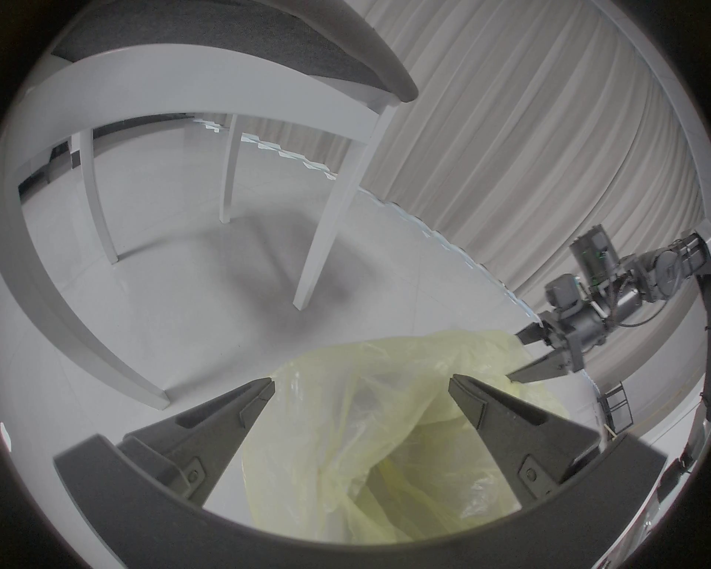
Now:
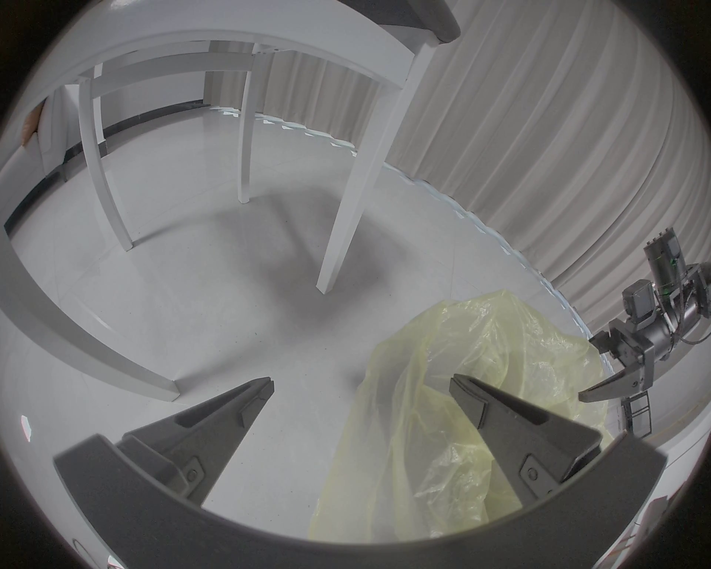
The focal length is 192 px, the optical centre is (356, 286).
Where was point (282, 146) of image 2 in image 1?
[261, 166]
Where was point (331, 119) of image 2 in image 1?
[306, 142]
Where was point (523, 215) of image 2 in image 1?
[486, 233]
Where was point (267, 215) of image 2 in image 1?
[247, 236]
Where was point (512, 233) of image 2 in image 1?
[474, 249]
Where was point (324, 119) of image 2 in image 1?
[302, 141]
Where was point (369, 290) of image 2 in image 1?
[341, 306]
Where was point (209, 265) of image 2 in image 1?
[193, 283]
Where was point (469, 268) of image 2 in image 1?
[433, 283]
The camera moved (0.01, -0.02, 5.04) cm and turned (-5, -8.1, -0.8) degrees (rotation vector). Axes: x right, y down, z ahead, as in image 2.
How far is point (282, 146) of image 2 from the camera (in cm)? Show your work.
Same point in image 1: (261, 166)
Lens distortion: too large to triangulate
Depth ~ 83.3 cm
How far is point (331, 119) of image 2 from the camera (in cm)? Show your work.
Same point in image 1: (306, 142)
Lens distortion: too large to triangulate
Depth ~ 103.3 cm
